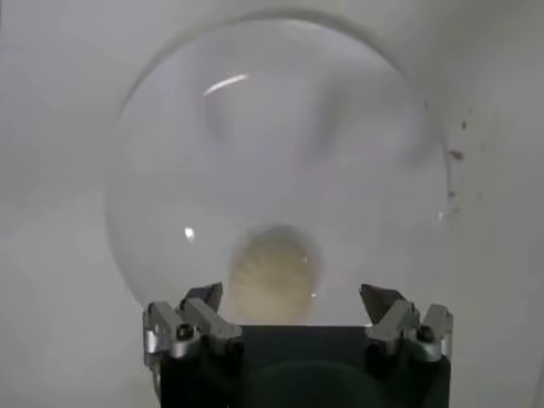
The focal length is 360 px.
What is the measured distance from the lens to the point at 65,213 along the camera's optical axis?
346 millimetres

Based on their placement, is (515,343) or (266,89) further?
(515,343)

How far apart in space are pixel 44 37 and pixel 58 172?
4.83 inches

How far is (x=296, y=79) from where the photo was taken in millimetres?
328

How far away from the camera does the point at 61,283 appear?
0.352 metres

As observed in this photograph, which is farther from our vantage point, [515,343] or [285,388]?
[515,343]

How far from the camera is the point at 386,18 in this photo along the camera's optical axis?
0.340 meters

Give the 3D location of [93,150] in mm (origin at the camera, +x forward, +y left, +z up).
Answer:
(341, 168, 50)

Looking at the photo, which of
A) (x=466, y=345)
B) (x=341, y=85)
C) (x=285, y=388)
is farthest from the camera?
(x=466, y=345)

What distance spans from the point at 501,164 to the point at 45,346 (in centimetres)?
48.9

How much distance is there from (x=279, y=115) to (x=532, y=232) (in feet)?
0.943

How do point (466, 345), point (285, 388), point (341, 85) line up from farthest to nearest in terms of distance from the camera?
point (466, 345) > point (341, 85) > point (285, 388)

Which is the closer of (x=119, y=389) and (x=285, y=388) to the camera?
(x=285, y=388)

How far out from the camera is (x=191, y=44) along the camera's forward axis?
1.001 ft

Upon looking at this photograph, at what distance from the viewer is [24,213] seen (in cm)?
34.4

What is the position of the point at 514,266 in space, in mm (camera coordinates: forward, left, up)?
(374, -254, -66)

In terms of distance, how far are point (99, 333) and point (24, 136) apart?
0.657 feet

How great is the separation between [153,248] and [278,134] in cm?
16.0

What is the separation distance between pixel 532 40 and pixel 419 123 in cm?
15.1

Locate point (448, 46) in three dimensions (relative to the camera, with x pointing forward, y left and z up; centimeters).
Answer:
(34.6, -17.0, 15.2)

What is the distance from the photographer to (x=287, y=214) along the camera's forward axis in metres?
0.353

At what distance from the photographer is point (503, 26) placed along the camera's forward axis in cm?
34.7

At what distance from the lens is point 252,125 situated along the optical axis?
34.0cm
